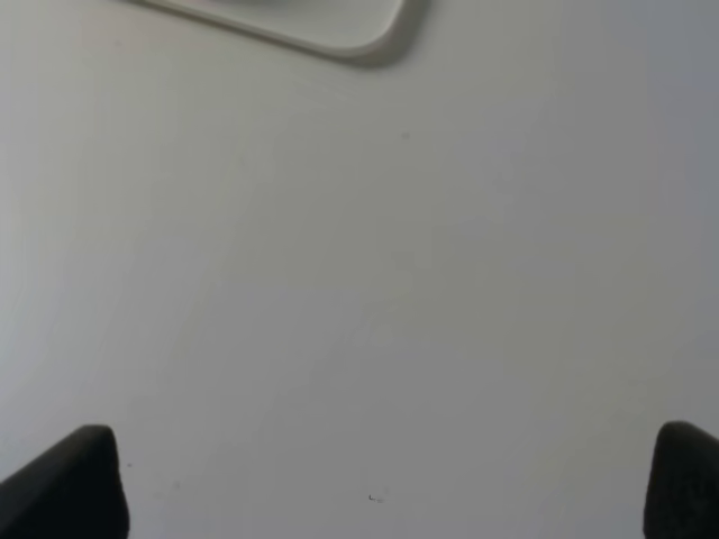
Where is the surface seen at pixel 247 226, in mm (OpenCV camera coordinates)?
(-65, -26, 391)

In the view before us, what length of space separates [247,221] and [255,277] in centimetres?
3.6

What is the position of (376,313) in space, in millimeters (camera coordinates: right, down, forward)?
(8, 23, 371)

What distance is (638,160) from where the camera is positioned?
0.422 meters

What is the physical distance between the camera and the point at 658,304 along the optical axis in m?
0.382

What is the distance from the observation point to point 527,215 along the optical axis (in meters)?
0.402

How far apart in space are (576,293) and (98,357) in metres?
0.259

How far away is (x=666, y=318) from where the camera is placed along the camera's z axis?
379mm

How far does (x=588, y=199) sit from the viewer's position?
40.8cm

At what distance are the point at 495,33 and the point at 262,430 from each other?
301mm

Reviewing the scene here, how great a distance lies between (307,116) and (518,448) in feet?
0.759

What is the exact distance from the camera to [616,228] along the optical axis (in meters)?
0.401

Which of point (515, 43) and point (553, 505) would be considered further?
point (515, 43)

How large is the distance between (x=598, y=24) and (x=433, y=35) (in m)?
0.113

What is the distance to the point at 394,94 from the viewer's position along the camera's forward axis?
435 millimetres

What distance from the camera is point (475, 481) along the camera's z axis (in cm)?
33.5

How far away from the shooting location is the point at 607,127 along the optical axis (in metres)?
0.431

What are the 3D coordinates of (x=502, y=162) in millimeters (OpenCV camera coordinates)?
(85, -67, 417)

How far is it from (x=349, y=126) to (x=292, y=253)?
9.4 cm
